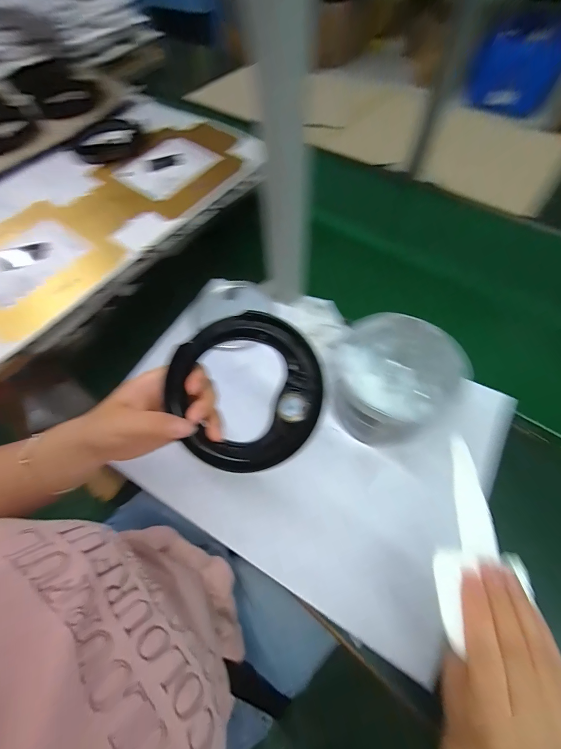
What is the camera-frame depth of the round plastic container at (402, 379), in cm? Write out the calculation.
Edges: (332, 376), (472, 376)
Actual span across the line of sight ≈ 17.0 cm
Apparent span = 472 − 332 = 140 px
Focal length ≈ 300 px
Depth = focal length × actual span ÷ apparent span = 300 × 17.0 ÷ 140 = 36.4 cm
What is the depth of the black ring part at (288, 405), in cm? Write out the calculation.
Edges: (246, 310), (246, 473)
Actual span across the line of sight ≈ 13.9 cm
Apparent span = 473 − 310 = 163 px
Depth = focal length × actual span ÷ apparent span = 300 × 13.9 ÷ 163 = 25.6 cm
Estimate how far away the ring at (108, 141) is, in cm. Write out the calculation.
Edges: (79, 158), (140, 127)
Actual span across the line of sight ≈ 11.6 cm
Apparent span = √((140 − 79)² + (158 − 127)²) = 68 px
Depth = focal length × actual span ÷ apparent span = 300 × 11.6 ÷ 68 = 51.2 cm
